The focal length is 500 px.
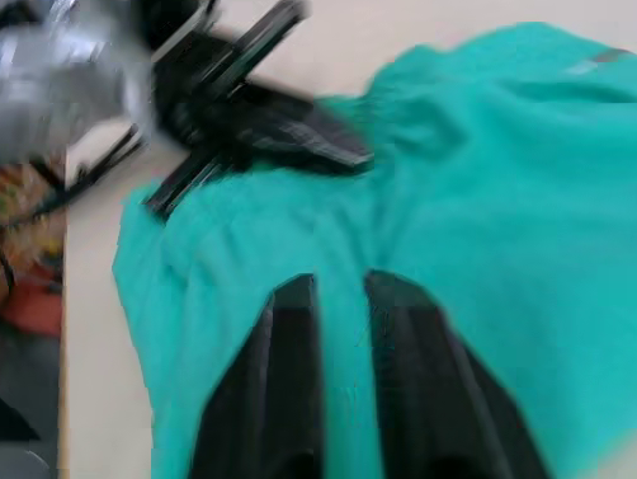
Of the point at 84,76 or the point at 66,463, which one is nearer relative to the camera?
the point at 66,463

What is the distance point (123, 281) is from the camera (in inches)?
7.80

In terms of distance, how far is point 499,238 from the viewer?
5.90 inches

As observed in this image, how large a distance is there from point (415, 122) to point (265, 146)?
6.3cm

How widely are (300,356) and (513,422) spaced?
30mm

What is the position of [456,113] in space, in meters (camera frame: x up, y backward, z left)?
(0.046, -0.180, -0.050)

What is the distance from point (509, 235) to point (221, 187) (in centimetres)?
10.8

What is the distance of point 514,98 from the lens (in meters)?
0.181

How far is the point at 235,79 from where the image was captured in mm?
221

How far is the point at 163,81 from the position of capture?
0.752 ft

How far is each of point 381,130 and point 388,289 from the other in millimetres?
125

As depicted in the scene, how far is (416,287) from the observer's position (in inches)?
3.57

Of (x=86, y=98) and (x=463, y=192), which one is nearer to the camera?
(x=463, y=192)

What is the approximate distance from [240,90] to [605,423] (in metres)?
0.187

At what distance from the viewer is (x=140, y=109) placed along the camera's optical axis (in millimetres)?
238

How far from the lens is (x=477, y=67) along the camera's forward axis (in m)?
0.209

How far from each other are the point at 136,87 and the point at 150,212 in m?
0.066

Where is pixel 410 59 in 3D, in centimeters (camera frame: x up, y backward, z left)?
(8.3, -22.8, -4.2)

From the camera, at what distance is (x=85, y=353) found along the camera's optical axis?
0.222 metres

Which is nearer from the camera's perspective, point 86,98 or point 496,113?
point 496,113

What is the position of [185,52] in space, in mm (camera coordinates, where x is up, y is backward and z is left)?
(87, -230, 62)
